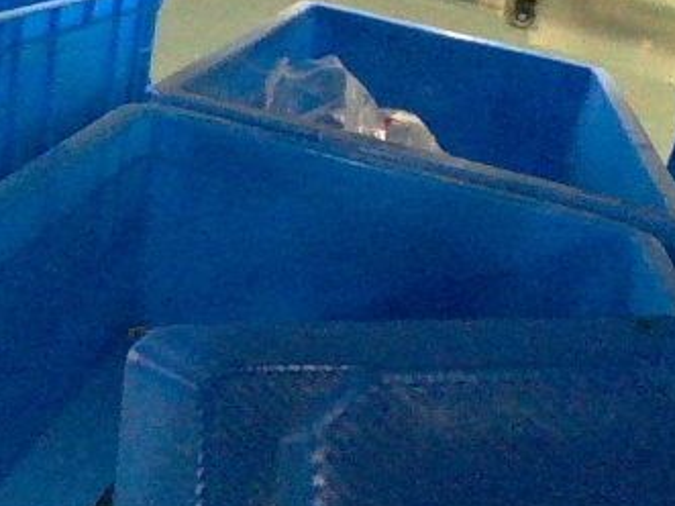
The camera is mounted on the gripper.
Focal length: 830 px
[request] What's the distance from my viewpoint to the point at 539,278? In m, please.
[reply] 0.497 m
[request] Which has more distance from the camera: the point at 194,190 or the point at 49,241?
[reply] the point at 194,190
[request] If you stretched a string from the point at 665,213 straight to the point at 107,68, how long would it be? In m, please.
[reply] 0.586 m
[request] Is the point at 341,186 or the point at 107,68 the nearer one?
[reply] the point at 341,186
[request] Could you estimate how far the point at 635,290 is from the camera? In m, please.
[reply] 0.452 m
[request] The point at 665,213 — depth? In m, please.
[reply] 0.508 m
